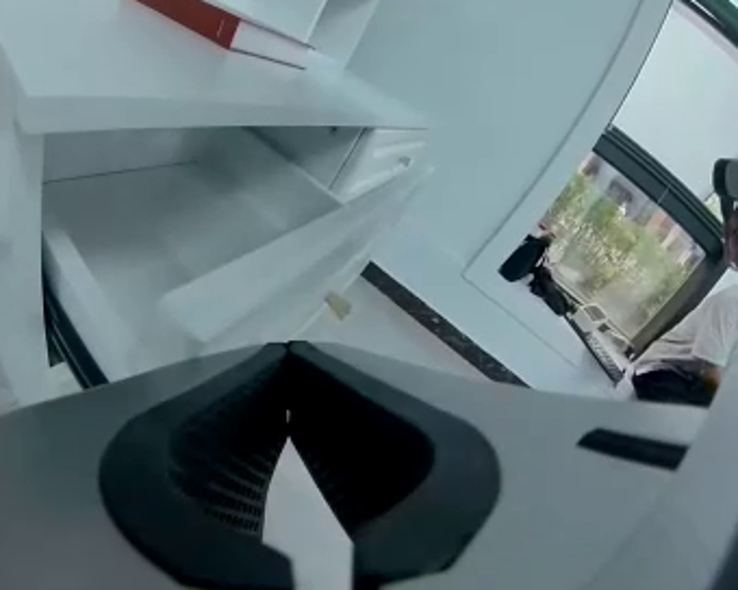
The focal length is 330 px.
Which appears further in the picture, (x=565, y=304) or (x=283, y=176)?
(x=565, y=304)

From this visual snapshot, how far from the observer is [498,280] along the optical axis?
1.393m

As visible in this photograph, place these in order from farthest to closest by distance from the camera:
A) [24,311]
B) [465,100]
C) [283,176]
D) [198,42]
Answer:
[465,100], [283,176], [198,42], [24,311]

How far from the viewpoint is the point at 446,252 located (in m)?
1.390

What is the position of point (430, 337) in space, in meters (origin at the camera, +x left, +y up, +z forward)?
(-0.271, -0.189, 1.526)

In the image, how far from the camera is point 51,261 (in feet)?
0.461

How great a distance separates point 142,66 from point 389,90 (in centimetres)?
122.9

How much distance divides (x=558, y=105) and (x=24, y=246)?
1.393 meters

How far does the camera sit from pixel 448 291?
147.0cm

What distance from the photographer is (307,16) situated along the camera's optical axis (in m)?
0.585

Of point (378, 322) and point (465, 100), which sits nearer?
point (465, 100)

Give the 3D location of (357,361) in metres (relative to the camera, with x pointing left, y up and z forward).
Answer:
(0.003, -0.020, 0.106)

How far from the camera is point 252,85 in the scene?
19.0 cm

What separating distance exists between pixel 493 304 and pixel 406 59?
3.496 ft

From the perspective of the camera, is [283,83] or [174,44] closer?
[174,44]

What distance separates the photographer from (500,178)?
3.894 ft

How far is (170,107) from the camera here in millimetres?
109

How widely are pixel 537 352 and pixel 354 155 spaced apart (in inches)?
54.95

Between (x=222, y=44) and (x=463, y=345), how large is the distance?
1.492m

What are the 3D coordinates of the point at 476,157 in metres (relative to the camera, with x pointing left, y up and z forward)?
(-0.424, 0.492, 1.170)

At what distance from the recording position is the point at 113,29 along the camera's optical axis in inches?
4.99

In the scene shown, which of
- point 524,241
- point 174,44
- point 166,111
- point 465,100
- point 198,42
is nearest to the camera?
point 166,111

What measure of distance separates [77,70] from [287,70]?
0.964 feet
